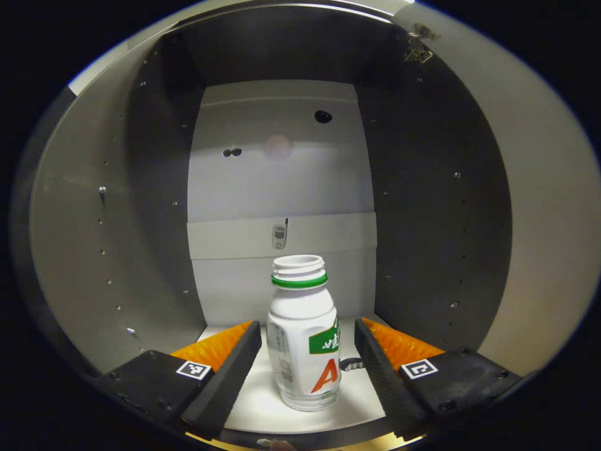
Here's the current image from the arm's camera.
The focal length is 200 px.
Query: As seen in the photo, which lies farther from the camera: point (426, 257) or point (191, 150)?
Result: point (191, 150)
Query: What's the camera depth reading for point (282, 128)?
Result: ~33.0 centimetres
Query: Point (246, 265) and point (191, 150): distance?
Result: ~25.8 centimetres
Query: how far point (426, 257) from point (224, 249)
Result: ~29.1 centimetres
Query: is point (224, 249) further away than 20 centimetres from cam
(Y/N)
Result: Y
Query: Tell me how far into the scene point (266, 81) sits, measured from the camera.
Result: ~32.4 centimetres
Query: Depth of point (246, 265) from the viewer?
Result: ~30.9 centimetres
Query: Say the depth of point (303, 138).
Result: ~33.7 centimetres
